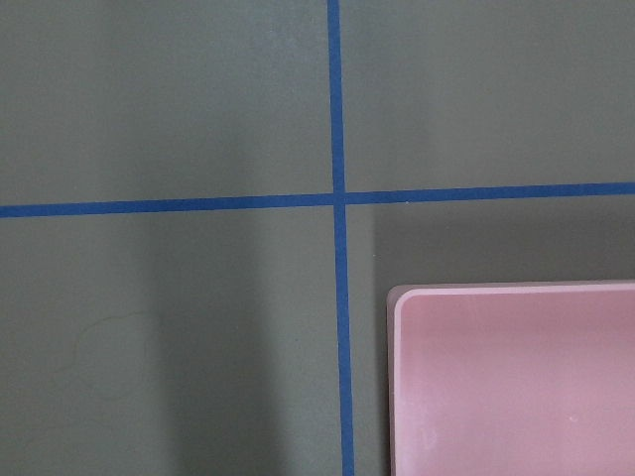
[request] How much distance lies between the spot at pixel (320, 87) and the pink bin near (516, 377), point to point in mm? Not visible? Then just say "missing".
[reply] 291
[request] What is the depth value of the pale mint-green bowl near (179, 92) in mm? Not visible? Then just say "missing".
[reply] missing
